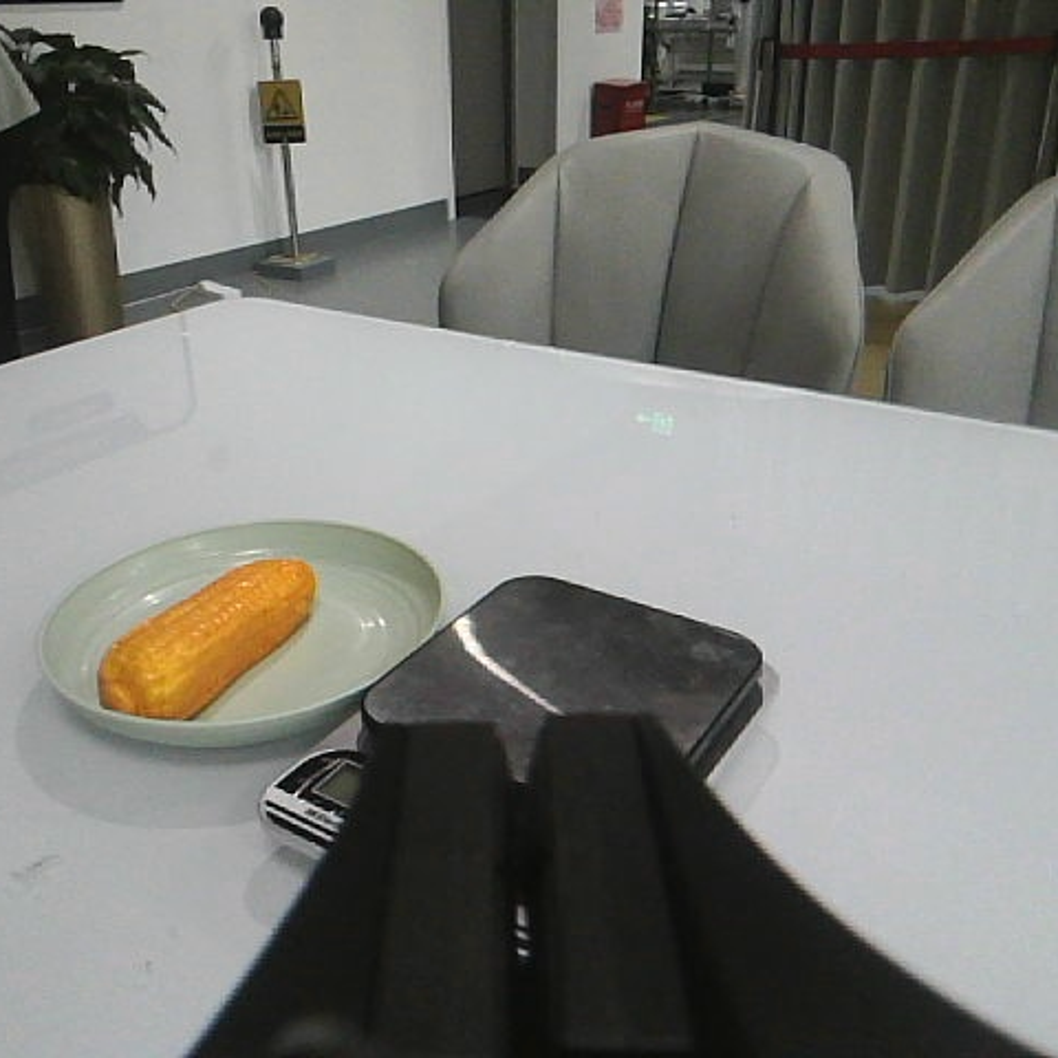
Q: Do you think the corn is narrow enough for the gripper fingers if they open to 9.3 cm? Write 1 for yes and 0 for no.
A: 1
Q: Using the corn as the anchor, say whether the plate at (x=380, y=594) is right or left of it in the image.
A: right
